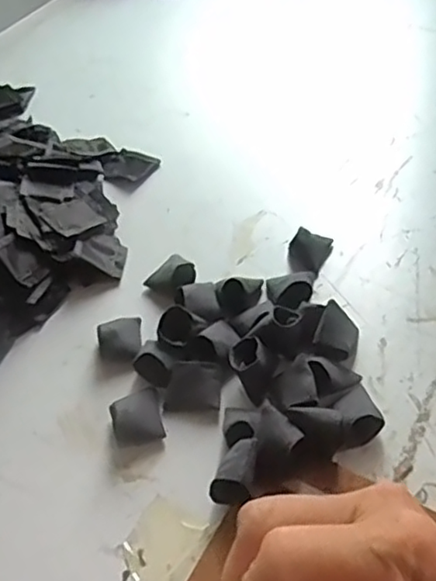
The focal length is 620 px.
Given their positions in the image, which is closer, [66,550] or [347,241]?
[66,550]

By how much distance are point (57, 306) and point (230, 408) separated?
0.194 meters

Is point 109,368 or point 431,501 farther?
point 109,368

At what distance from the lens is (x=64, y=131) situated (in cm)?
75.7

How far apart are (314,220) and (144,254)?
16.8 cm

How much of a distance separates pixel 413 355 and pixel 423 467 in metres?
0.091

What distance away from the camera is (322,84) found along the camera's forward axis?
745mm

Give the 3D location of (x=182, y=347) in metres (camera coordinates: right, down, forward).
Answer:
(-0.027, 0.045, 0.503)

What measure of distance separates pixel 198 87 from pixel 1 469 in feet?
1.675

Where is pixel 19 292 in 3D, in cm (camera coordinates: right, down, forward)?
(-17.0, 0.0, 55.2)

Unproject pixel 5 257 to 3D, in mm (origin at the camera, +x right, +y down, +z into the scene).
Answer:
(-182, -30, 551)

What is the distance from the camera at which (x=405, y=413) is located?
46.0 cm

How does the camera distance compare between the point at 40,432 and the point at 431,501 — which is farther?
the point at 40,432

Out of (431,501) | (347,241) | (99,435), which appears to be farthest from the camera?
(347,241)

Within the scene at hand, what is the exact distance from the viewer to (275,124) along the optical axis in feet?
2.337

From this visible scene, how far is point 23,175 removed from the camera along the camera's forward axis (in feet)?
2.054

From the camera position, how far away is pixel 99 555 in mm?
429

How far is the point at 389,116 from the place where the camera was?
682mm

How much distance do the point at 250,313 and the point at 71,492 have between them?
0.188 m

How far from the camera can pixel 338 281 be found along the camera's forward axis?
0.545 m

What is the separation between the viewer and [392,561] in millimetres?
174

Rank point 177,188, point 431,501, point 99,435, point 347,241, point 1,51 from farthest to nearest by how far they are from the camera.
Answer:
point 1,51, point 177,188, point 347,241, point 99,435, point 431,501

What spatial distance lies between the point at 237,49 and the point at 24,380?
1.787 ft
